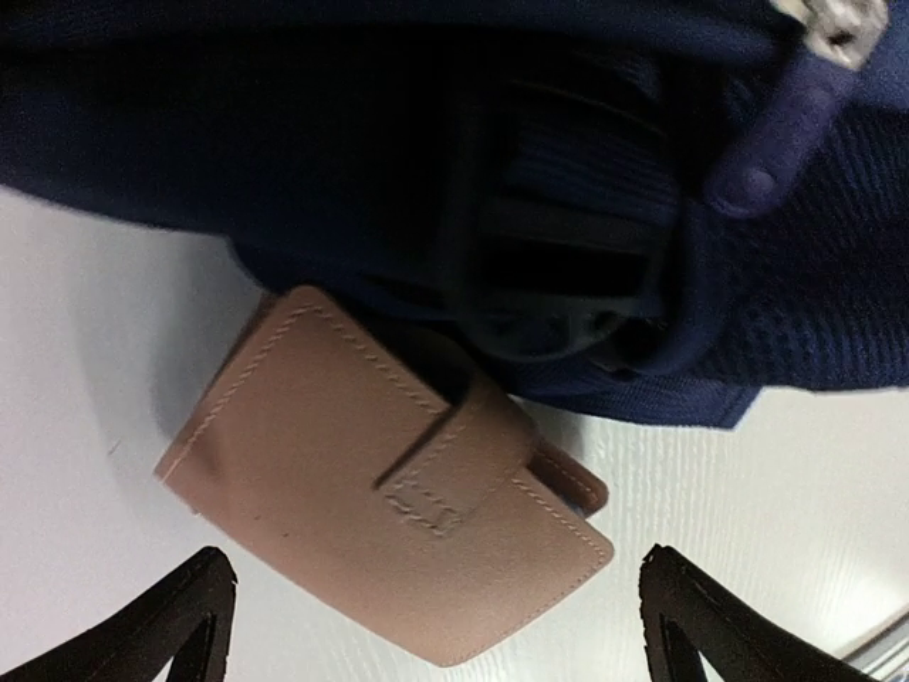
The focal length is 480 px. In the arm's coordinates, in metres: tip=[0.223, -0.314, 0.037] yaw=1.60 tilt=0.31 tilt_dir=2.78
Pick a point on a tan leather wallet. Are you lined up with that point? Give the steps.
Tan leather wallet: at (384, 490)
Going straight down, the gripper lands at: (436, 538)
Offset right in the picture ≈ -0.012 m
Offset up in the picture ≈ 0.014 m
Picture right, in the arm's axes = (cos(yaw), sin(yaw)) = (cos(1.60), sin(1.60)) = (-0.029, 1.000)
Picture up, in the arm's axes = (-sin(yaw), cos(yaw)) = (-1.000, -0.029)
Move = offset right * picture right + offset up * picture up = -0.012 * (-0.029, 1.000) + 0.014 * (-1.000, -0.029) = (-0.014, -0.012) m
New position = tip + move = (0.223, -0.314) + (-0.014, -0.012) = (0.209, -0.326) m
Distance to move = sqrt((-0.014)^2 + (-0.012)^2) = 0.018 m
Lined up (within 0.02 m)? 0.018 < 0.02, so yes
